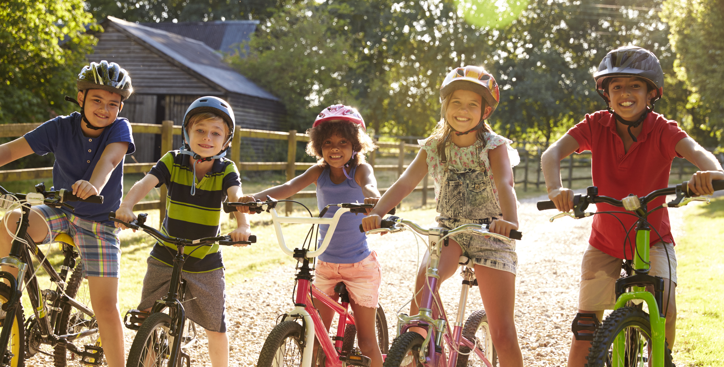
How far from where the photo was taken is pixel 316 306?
330 centimetres

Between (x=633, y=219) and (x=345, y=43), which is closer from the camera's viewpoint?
(x=633, y=219)

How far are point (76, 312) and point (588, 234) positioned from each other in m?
9.51

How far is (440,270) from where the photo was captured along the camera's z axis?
112 inches

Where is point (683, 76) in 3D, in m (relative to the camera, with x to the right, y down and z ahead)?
(12.39, -4.11, 22.42)

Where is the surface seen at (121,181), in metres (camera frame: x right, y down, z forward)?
(-1.47, -0.01, 3.55)

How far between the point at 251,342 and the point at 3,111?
1255 centimetres

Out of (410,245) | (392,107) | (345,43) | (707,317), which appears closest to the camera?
(707,317)

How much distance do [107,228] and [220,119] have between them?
91 centimetres

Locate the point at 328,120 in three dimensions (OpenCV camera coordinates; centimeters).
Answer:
(-20, -39, 356)

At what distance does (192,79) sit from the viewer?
22.6 meters

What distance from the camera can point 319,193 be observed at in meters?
3.62

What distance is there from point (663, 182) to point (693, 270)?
5.50 m

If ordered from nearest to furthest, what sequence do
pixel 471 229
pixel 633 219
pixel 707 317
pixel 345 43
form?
pixel 471 229
pixel 633 219
pixel 707 317
pixel 345 43

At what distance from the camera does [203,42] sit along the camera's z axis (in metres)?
34.3

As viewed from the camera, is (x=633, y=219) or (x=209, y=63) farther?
(x=209, y=63)

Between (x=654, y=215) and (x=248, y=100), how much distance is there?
21.9 metres

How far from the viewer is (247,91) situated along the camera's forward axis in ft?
75.6

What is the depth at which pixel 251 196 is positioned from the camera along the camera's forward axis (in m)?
3.00

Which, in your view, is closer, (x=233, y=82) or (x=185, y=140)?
(x=185, y=140)

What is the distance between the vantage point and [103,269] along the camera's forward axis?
3.19 metres

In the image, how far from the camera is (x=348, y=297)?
11.0 feet

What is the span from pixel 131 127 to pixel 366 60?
25.2m
